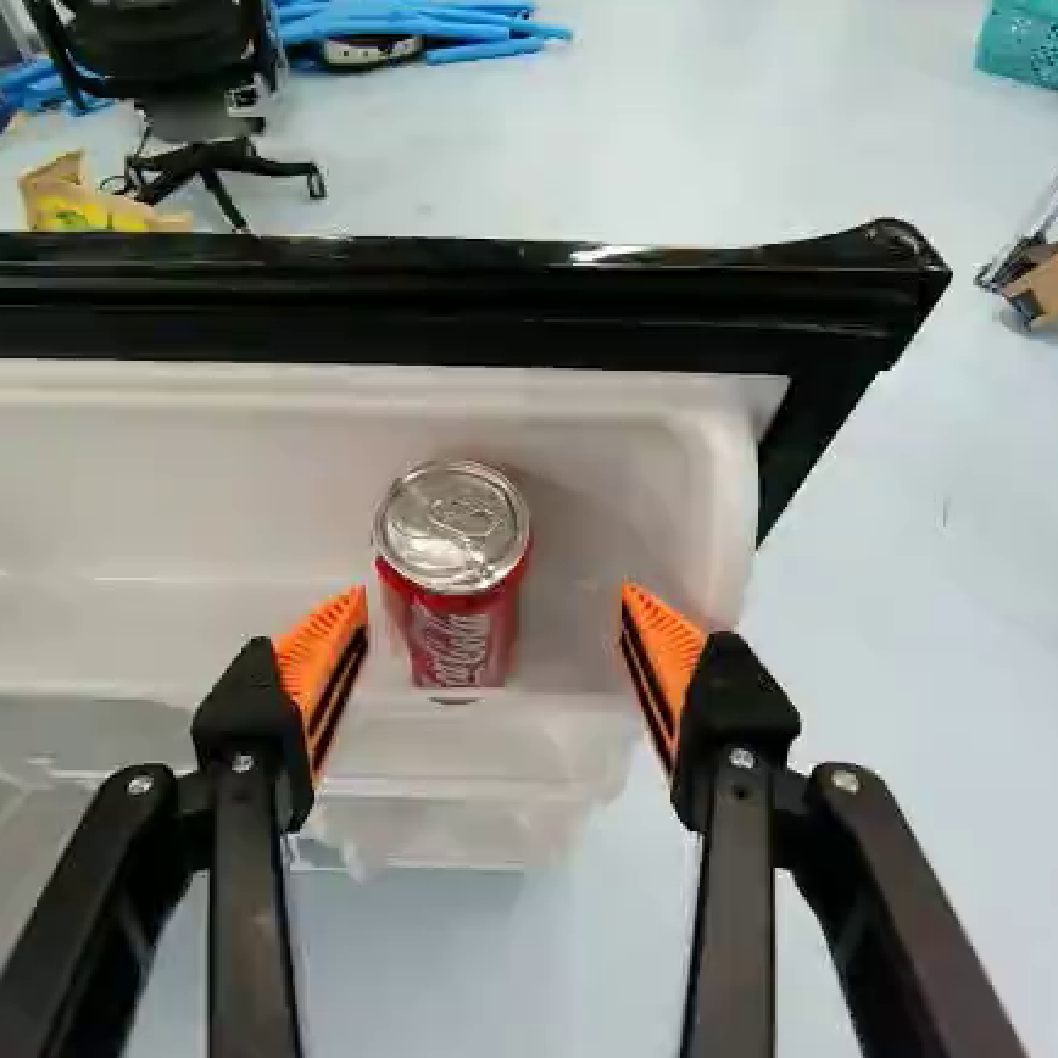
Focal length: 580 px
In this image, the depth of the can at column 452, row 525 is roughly 0.193 meters.
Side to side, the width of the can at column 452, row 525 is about 0.046 meters.
